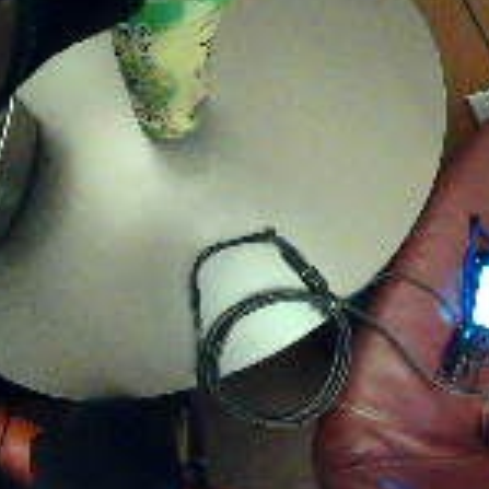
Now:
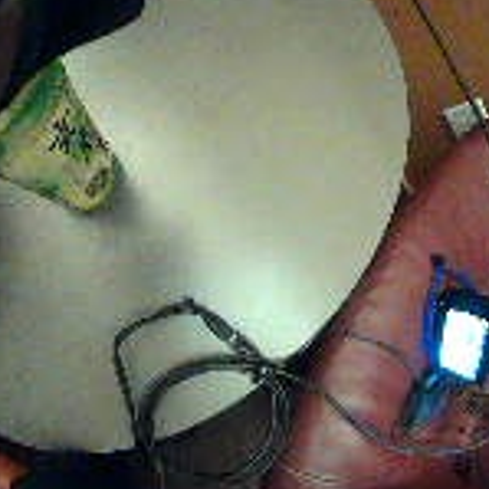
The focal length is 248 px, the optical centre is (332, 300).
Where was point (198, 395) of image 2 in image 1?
[268, 326]
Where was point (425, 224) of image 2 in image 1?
[462, 187]
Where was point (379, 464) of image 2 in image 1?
[427, 406]
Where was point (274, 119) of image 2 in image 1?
[337, 86]
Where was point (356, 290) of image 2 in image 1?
[404, 244]
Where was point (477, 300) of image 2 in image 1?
out of view
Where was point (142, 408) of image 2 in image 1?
[213, 337]
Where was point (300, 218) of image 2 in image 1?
[362, 171]
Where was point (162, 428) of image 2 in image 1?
[229, 361]
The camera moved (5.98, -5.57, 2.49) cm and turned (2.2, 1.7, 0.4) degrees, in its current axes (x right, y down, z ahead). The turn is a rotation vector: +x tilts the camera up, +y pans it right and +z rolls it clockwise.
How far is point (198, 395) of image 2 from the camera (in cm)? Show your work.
Match in image 1: (268, 326)
Lens distortion: too large to triangulate
Estimated depth ≈ 22.0 cm
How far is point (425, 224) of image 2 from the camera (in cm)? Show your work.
Match in image 1: (462, 187)
Lens distortion: too large to triangulate
Estimated depth ≈ 30.2 cm
